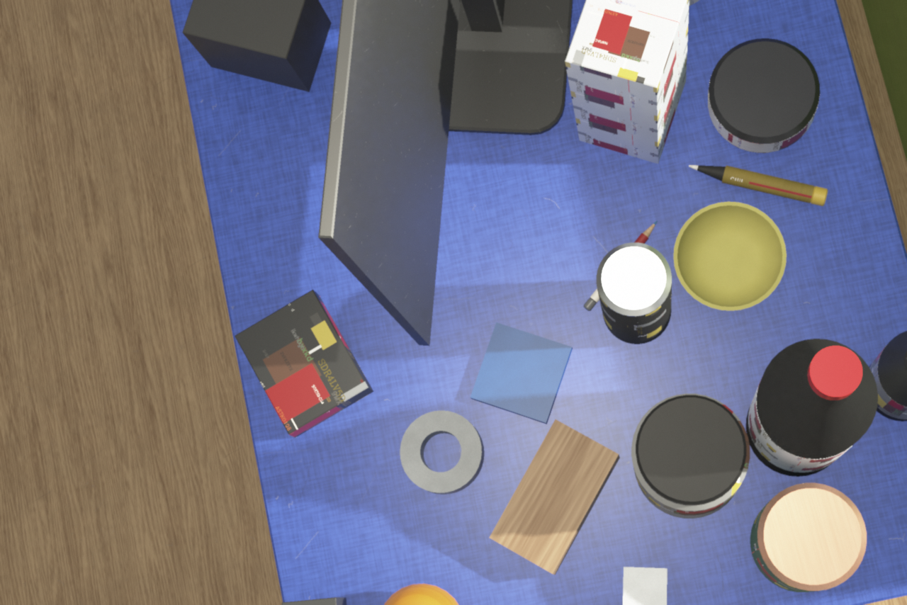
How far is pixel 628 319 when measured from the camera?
1.17m

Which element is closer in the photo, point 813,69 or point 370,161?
point 370,161

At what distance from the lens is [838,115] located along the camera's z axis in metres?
1.29

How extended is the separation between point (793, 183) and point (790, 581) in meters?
0.32

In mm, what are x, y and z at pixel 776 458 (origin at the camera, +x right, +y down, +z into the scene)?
(229, 110, 1166)

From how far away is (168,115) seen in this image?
7.741ft

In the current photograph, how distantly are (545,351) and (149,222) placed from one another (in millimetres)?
1176

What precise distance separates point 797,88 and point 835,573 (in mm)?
378

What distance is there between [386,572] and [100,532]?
1.08 meters

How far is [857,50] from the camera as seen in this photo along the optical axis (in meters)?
2.25

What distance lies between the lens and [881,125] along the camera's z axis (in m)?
2.23

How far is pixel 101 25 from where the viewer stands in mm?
2398

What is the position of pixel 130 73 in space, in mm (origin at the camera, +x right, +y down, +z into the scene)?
(-467, -331, 2378)

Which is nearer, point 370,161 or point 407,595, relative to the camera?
point 370,161

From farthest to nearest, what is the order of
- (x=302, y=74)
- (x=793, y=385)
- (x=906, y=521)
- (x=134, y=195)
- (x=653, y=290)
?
(x=134, y=195), (x=302, y=74), (x=906, y=521), (x=653, y=290), (x=793, y=385)

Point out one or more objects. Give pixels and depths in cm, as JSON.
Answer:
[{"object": "bottle", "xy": [810, 406], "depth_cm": 102.3}, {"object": "tile", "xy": [521, 372], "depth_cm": 128.1}]

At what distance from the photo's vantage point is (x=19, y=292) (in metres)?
2.34

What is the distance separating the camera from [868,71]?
224.2cm
